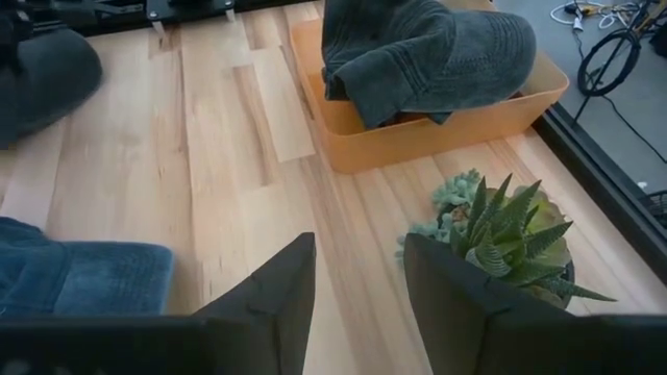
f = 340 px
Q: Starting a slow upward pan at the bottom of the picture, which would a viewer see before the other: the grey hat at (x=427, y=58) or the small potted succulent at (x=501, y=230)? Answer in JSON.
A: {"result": "the small potted succulent"}
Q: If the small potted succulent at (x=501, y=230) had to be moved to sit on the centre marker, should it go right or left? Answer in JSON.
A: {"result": "left"}
